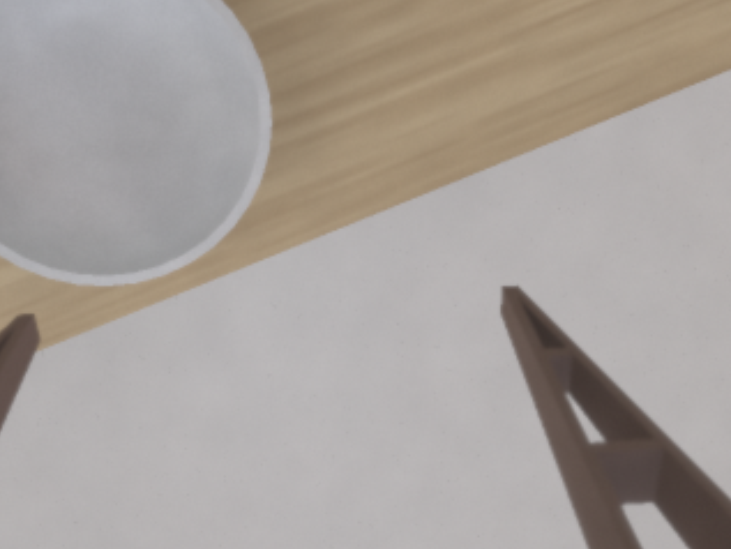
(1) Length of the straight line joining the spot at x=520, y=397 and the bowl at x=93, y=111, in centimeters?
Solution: That's roughly 101.0 centimeters.
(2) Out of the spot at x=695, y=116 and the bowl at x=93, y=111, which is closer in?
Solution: Should be the bowl at x=93, y=111.
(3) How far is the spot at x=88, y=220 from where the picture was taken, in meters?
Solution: Close to 0.230 meters.
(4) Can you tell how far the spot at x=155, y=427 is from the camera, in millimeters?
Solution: About 1088 millimeters from the camera.
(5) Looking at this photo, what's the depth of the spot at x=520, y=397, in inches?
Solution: Around 45.9 inches.
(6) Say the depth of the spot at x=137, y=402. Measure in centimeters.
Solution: Estimated at 107.1 centimeters.
